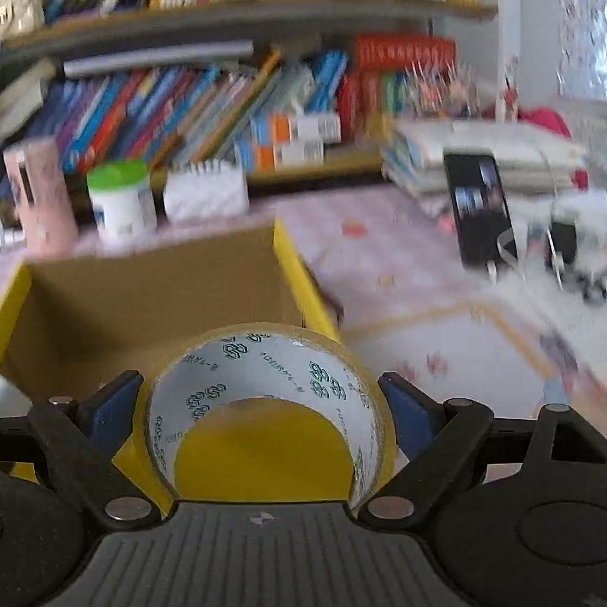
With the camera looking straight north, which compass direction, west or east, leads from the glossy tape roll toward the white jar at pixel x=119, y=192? West
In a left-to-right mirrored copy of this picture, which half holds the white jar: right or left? Right
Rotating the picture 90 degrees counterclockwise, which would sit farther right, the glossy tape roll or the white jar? The glossy tape roll
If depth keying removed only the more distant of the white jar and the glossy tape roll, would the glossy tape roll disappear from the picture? No
